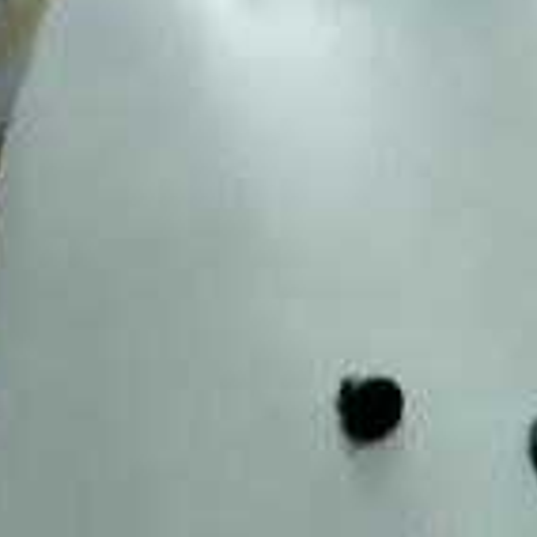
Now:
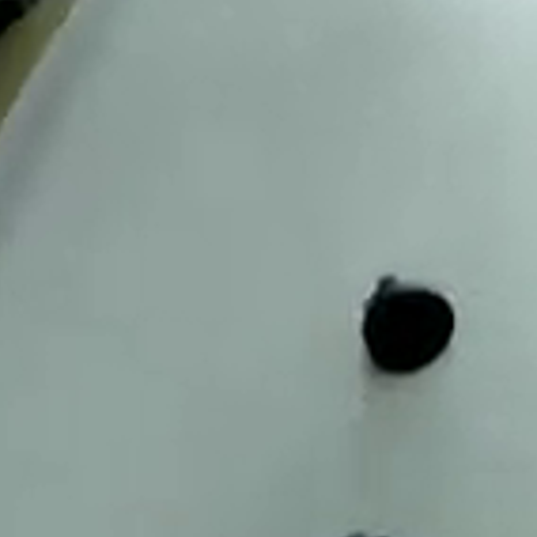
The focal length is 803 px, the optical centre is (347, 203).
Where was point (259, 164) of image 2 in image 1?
[202, 319]
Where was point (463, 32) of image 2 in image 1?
[332, 183]
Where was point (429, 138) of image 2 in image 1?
[332, 271]
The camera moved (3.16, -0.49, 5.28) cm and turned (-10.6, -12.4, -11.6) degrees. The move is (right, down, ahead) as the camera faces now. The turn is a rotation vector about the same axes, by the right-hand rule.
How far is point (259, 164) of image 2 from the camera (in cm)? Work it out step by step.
In image 1: (202, 319)
Lens distortion: small
Corrected for the turn = (202, 319) rotated by (10.6, 12.4, 11.6) degrees = (372, 156)
Shift in x = 372 - 259 = 113 px
Pixels from centre = 372 - 347 = 25 px
Depth = (focal length * move right - pixels from centre * move ahead) / shift = (803 * 3.16 - 25 * 5.28) / 113 = (2537.48 - 132) / 113 = 2405.48 / 113 = 21.3 cm
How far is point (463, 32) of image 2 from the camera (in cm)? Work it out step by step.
In image 1: (332, 183)
Lens distortion: small
Corrected for the turn = (332, 183) rotated by (10.6, 12.4, 11.6) degrees = (529, 46)
Shift in x = 529 - 463 = 66 px
Pixels from centre = 529 - 347 = 182 px
Depth = (focal length * move right - pixels from centre * move ahead) / shift = (803 * 3.16 - 182 * 5.28) / 66 = (2537.48 - 960.96) / 66 = 1576.52 / 66 = 23.9 cm
